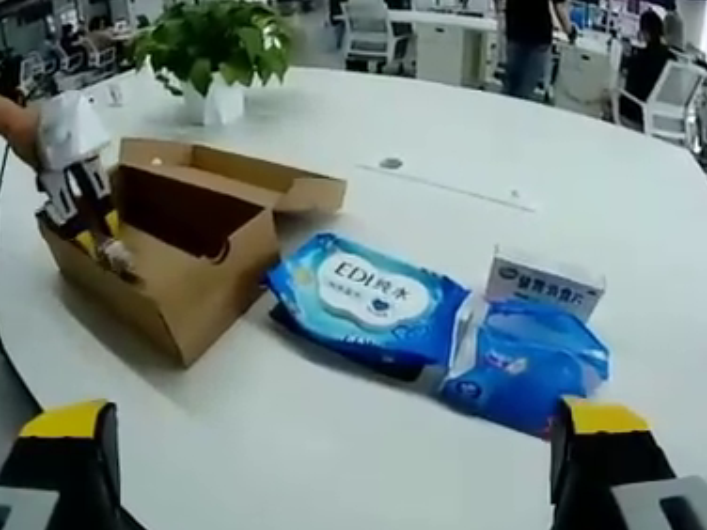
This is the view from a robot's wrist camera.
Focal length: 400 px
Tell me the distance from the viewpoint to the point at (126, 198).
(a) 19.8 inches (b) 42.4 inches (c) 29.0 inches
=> a
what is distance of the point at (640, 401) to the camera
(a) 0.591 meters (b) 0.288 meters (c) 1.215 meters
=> b
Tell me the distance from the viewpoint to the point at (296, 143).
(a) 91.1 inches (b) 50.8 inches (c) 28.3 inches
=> c
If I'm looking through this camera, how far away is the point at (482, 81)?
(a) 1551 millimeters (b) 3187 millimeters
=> b
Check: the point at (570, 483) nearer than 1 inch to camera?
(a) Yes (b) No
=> b
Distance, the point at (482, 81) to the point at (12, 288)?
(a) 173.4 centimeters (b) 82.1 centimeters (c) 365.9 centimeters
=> c
